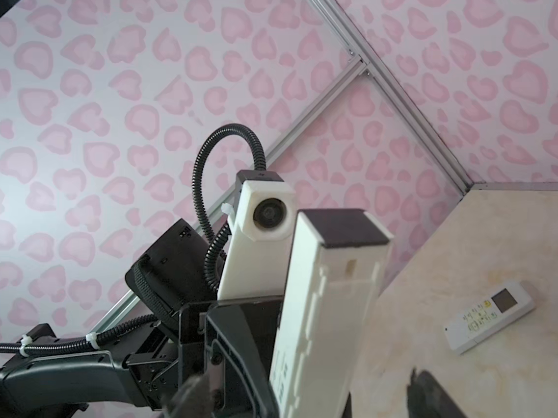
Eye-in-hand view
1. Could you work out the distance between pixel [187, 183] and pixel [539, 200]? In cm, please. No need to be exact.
about 70 centimeters
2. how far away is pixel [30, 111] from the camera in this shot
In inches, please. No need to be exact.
about 28 inches
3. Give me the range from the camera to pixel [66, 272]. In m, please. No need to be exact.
about 0.74 meters
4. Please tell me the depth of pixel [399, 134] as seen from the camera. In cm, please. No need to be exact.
about 81 centimeters
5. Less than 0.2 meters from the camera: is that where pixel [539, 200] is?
no
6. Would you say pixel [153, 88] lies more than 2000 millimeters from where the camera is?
no
